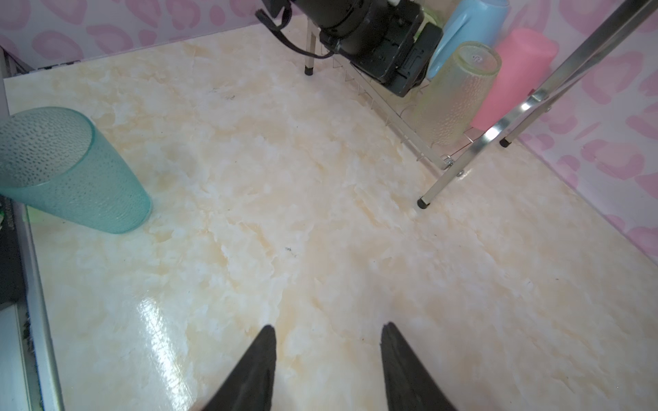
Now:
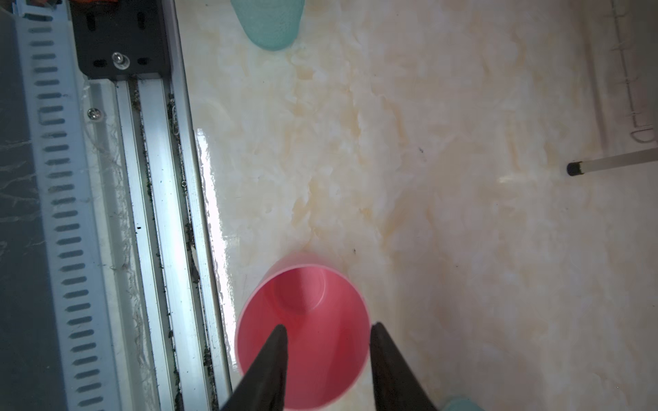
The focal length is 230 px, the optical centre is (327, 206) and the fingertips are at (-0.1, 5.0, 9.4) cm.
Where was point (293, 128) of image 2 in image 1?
[160, 287]
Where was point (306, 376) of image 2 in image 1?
out of view
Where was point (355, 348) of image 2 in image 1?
out of view
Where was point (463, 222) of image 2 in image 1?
[350, 292]
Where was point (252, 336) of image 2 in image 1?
out of view
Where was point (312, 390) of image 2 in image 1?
out of view
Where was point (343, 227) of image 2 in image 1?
[231, 360]
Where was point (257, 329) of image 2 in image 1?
out of view
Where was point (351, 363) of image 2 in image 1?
out of view
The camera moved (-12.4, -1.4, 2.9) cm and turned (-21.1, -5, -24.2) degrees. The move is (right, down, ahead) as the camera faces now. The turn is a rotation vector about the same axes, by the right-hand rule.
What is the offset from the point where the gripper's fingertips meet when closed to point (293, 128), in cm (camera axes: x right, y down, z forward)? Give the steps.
Same point in image 1: (160, 287)
Lens distortion: small
Without the rotation = (160, 287) rotated by (21.1, 5, 24.2) degrees = (189, 134)
Shift in x = 189 − 293 = -104 px
Pixels from centre = 189 − 327 = -138 px
Depth = (focal length × move right − pixels from centre × move ahead) / shift = (230 × (-12.4) − (-138) × 2.9) / (-104) = (-2852 − (-400.2)) / (-104) = -2451.8 / (-104) = 23.6 cm
Right of the camera ≈ -3.4 cm
Down from the camera ≈ -7.5 cm
Offset = (right, down, depth) − fingertips = (-3.4, -7.5, 23.6) − (-0.1, 5.0, 9.4) = (-3.3, -12.5, 14.2) cm
Would closing now pinch that exact spot? no
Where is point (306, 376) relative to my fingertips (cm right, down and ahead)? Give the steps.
Same point in image 1: out of view, so can't triangulate
Depth by eye ≈ 15.6 cm
Right of the camera ≈ -1.4 cm
Down from the camera ≈ 10.8 cm
Offset = (right, down, depth) − fingertips = (-1.4, 10.8, 15.6) − (-0.1, 5.0, 9.4) = (-1.3, 5.8, 6.2) cm
Would closing now pinch that exact spot? no
